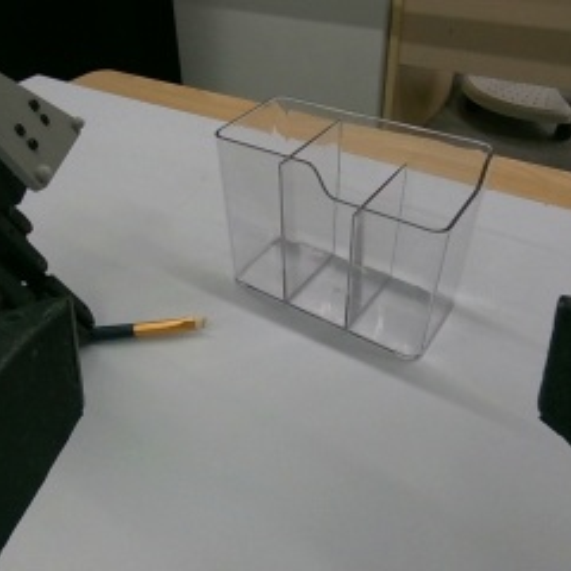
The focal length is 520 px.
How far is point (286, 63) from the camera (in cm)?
157.9
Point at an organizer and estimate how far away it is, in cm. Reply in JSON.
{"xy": [350, 220], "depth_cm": 24.3}
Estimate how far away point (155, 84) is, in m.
0.665
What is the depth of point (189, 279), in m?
0.335
